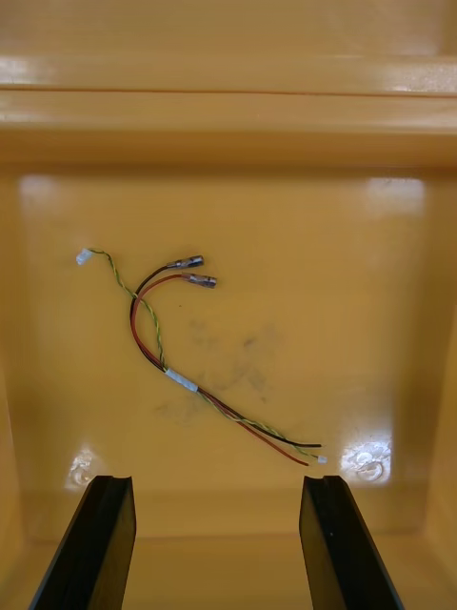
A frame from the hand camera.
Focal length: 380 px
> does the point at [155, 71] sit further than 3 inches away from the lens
Yes.
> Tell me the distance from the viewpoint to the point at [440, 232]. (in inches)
9.2 inches.
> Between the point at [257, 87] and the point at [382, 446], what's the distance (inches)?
9.7 inches.
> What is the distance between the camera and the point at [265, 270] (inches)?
9.2 inches.
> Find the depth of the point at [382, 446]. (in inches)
10.6 inches.
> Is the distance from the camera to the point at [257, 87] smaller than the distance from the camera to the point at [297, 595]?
Yes.
